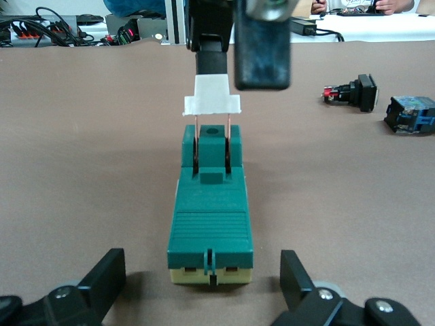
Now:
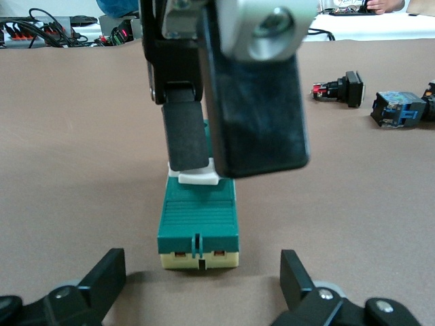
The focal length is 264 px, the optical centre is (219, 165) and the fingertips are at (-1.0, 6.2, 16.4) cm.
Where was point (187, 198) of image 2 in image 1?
[198, 209]
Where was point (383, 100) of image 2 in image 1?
[398, 105]
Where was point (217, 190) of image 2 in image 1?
[230, 201]
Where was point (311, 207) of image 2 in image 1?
[321, 214]
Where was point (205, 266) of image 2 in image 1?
[216, 282]
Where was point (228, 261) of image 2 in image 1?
[240, 277]
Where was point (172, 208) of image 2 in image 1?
[183, 220]
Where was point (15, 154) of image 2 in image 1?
[19, 156]
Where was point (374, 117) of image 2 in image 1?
[388, 123]
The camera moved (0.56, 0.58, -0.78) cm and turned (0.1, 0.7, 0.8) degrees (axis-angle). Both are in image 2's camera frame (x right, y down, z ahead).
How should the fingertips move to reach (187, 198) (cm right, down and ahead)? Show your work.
Match in image 1: (198, 209)
Lens distortion: small
Without the rotation = (198, 209) rotated by (-0.1, -0.7, -0.8) degrees = (195, 210)
Shift in y = 210 − 198 = 12 px
Pixels from centre = 210 − 165 = 45 px
Depth = (focal length × move down − pixels from centre × move ahead) ÷ shift = (264 × 0.58 − 45 × (-0.78)) ÷ 12 = (153.12 − (-35.1)) ÷ 12 = 188.22 ÷ 12 = 15.7 cm
Right of the camera = (x − centre x) × depth ÷ focal length = (187 − 219) × 15.7 ÷ 264 = -1.9 cm
Down from the camera = (y − centre y) × depth ÷ focal length = (198 − 165) × 15.7 ÷ 264 = 2.0 cm
From the fingertips = (right, down, depth) − fingertips = (-1.9, 2.0, 15.7) − (-1.0, 6.2, 16.4) = (-0.9, -4.2, -0.7) cm
Would closing now pinch that exact spot? no
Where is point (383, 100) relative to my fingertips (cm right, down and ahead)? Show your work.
Match in image 1: (398, 105)
Lens distortion: small
Without the rotation = (398, 105) rotated by (-0.1, -0.7, -0.8) degrees = (392, 104)
Shift in x = 392 − 383 = 9 px, too small to triangulate
Depth ≈ 28.9 cm
Right of the camera ≈ 18.2 cm
Down from the camera ≈ -7.2 cm
From the fingertips = (right, down, depth) − fingertips = (18.2, -7.2, 28.9) − (-1.0, 6.2, 16.4) = (19.2, -13.4, 12.5) cm
Would closing now pinch that exact spot? no
